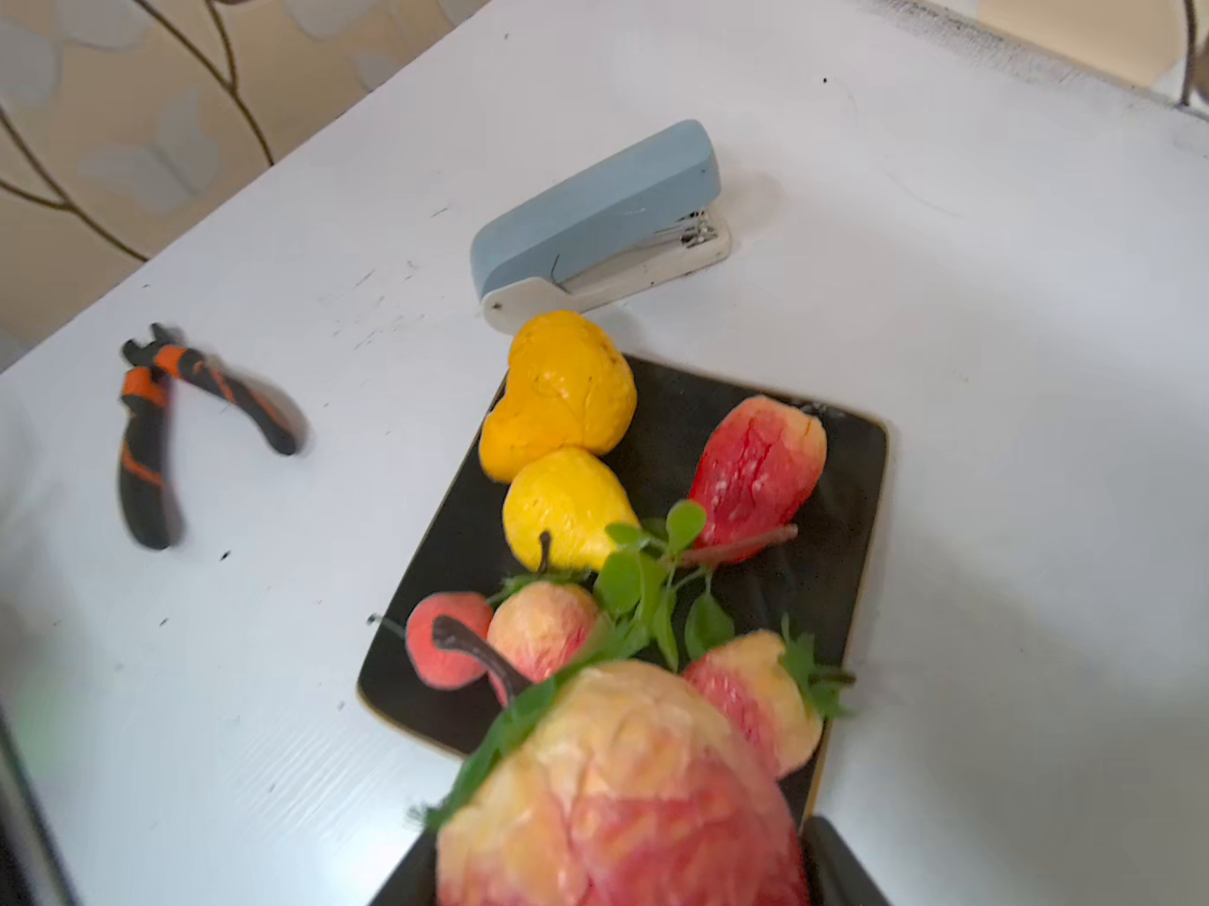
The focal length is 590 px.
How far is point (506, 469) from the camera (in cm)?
28.6
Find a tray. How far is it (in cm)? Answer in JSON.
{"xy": [799, 578], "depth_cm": 26.8}
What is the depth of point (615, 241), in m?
0.326
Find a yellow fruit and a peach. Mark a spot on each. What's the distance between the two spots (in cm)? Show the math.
Yellow fruit: pixel (570, 402), depth ≈ 26.4 cm
Peach: pixel (764, 456), depth ≈ 25.2 cm
Gap in the image plane ≈ 8.7 cm
Depth gap = 26.4 - 25.2 = 1.2 cm
Total distance = sqrt(gap in the image plane^2 + depth gap^2) = sqrt(8.7^2 + 1.2^2) = 8.8 cm
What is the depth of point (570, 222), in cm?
31.3
